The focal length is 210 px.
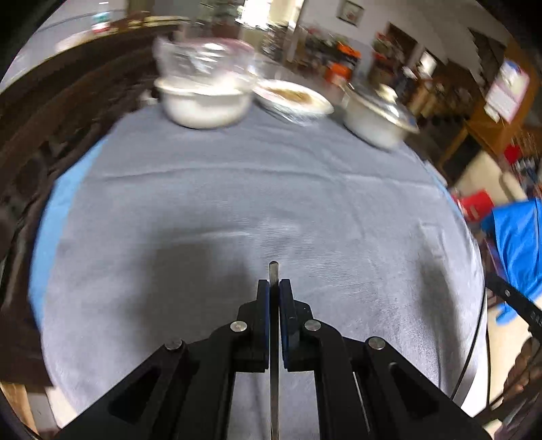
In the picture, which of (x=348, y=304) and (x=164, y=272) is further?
(x=348, y=304)

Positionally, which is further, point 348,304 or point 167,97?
point 167,97

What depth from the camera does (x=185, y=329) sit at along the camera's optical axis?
157 millimetres

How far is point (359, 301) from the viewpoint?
0.681 ft

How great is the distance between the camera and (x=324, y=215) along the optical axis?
0.264 metres

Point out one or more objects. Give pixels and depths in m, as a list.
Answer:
- lidded metal pot (376,115): 0.361 m
- thin metal utensil handle (273,271): 0.132 m
- grey tablecloth (237,190): 0.256 m

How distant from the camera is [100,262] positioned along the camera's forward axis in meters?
0.164

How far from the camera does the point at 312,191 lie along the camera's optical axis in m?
0.284

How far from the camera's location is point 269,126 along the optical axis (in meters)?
0.364

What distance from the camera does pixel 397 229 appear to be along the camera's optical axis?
0.286 m

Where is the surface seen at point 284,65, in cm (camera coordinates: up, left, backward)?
(347.4, -29.1, -330.5)

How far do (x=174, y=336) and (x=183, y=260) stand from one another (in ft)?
0.245

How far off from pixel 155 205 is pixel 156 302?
11.5cm

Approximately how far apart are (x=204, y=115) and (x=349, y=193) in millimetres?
268

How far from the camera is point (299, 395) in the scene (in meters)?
0.144

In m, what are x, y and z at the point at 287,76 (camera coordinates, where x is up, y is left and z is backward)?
(2.568, -0.281, -2.720)

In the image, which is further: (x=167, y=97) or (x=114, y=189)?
(x=167, y=97)

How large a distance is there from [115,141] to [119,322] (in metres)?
0.303
